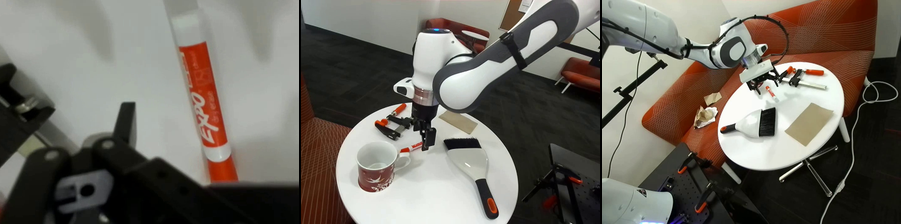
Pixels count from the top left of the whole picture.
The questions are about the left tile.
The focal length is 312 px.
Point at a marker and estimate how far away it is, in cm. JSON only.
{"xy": [204, 90], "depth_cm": 17.8}
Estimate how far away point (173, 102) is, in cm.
19.6
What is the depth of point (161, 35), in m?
0.183
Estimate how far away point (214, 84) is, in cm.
17.9
